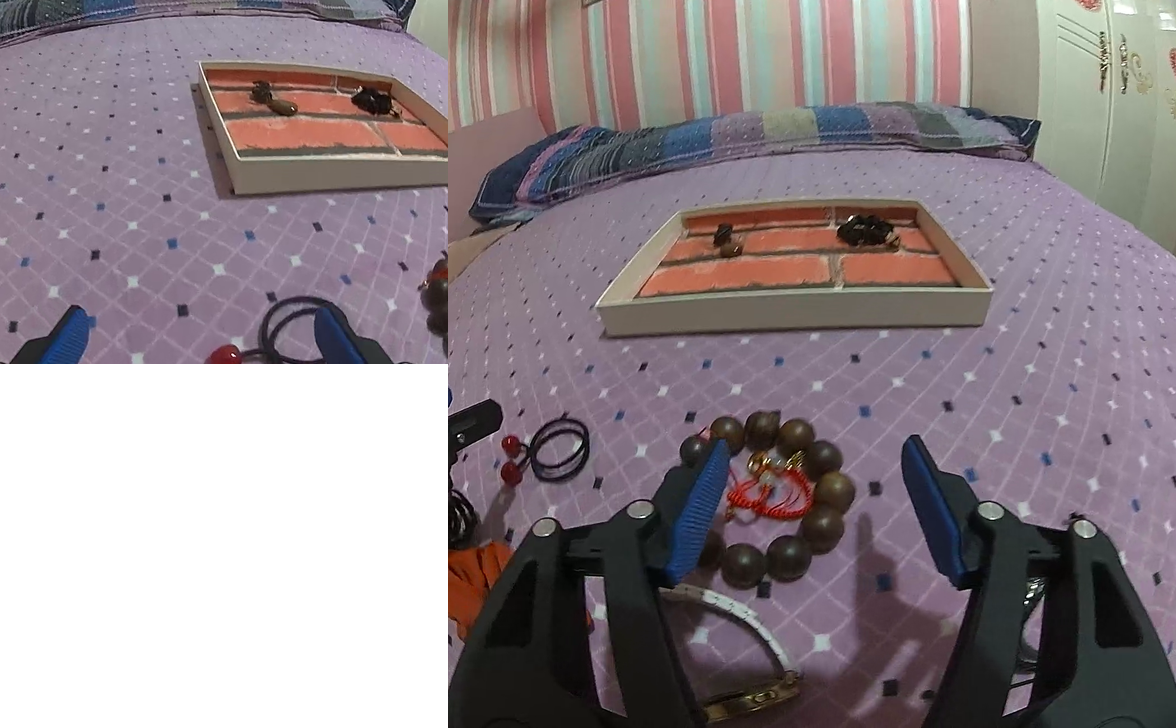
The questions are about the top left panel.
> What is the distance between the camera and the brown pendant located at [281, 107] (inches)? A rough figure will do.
roughly 15 in
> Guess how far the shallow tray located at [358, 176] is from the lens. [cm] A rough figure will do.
roughly 26 cm
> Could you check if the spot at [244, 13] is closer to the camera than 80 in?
yes
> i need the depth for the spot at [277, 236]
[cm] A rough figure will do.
roughly 22 cm
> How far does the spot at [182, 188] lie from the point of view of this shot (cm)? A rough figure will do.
roughly 26 cm
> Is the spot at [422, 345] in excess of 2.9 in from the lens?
yes
